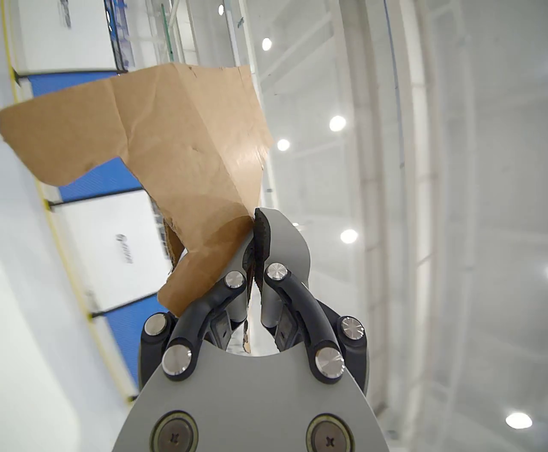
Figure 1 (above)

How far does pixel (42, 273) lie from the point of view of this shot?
It's 1.72 metres away.

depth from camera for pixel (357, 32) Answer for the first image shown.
The camera is 2.45 metres from pixel (357, 32).

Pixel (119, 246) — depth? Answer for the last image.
Maybe 2.42 metres.

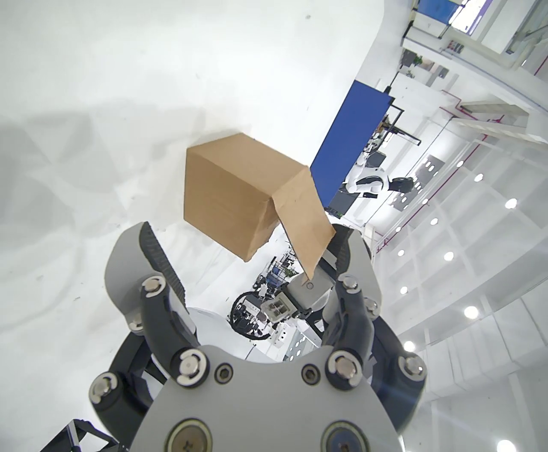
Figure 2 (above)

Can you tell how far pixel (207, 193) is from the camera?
About 0.17 metres from the camera.

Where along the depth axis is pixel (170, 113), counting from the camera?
I'd say 0.13 metres.

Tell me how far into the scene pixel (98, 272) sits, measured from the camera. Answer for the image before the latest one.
Approximately 2.36 metres.

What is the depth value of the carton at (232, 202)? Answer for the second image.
Close to 0.17 metres.

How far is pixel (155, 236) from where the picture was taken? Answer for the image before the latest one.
Pixel (155, 236) sits about 2.55 metres away.

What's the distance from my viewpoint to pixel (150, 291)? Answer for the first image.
Around 2.63 metres.

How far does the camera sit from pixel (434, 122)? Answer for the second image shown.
About 6.04 metres from the camera.

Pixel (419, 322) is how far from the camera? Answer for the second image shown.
It's 5.15 metres away.

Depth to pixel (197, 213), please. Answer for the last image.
0.20 metres.

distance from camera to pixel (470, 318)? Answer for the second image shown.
I'd say 4.33 metres.

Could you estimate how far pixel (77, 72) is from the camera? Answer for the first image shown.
Depth: 2.07 metres.

